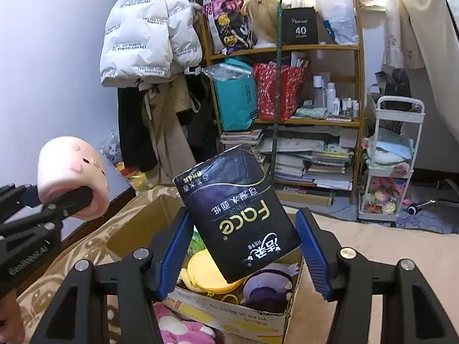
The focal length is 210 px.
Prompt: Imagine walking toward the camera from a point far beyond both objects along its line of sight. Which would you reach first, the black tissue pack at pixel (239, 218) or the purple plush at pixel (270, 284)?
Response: The purple plush.

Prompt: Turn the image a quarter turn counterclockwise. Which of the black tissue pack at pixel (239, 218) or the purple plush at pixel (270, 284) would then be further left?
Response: The black tissue pack.

